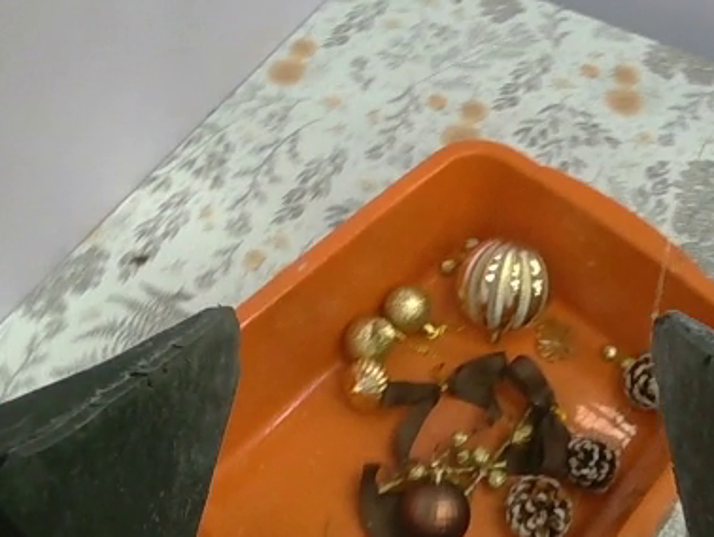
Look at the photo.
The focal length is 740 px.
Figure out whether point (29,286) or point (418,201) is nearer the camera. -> point (418,201)
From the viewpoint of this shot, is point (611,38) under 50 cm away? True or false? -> false
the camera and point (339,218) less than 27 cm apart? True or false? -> false
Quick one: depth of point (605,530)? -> 45.2 cm
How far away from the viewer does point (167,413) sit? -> 12.0 cm
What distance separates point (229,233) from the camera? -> 67.2 cm
